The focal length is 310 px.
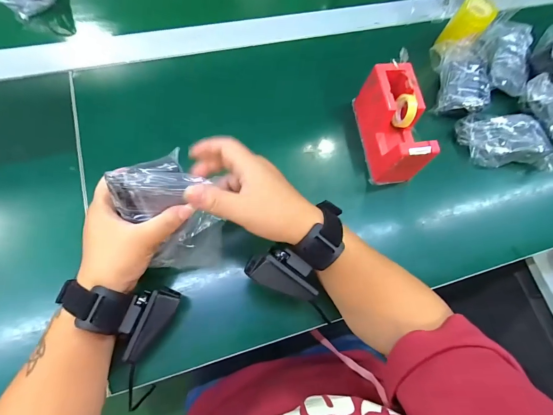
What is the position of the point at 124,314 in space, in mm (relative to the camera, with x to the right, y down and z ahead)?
(-137, 97, 280)

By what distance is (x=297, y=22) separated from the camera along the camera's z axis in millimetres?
477

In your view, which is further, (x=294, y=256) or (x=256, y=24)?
(x=256, y=24)

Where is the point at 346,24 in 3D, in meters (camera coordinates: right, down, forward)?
(0.110, -0.290, 0.491)

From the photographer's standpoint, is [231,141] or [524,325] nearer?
[231,141]

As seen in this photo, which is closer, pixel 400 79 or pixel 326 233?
pixel 326 233

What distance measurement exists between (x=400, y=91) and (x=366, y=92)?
0.134ft

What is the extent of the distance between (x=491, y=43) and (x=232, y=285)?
21.02 inches

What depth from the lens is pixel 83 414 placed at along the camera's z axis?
0.885 ft

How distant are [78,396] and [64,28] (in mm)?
513

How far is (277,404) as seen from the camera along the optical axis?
414 millimetres

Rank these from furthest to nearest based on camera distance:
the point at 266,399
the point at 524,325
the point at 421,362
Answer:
1. the point at 524,325
2. the point at 266,399
3. the point at 421,362

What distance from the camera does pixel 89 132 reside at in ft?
1.313

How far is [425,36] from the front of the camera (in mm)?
500

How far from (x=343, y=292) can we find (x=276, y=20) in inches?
16.31

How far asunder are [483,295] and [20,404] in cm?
68.5

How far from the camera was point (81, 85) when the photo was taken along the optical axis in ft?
1.341

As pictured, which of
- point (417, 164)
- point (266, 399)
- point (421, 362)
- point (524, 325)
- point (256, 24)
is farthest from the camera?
point (524, 325)

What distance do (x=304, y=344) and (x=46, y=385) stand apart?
36.1cm

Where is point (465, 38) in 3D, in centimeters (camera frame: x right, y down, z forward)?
(28.4, -25.5, 46.6)

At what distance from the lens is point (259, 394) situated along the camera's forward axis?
430 mm

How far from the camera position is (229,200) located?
23.8 centimetres

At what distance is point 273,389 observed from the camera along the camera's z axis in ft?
1.410
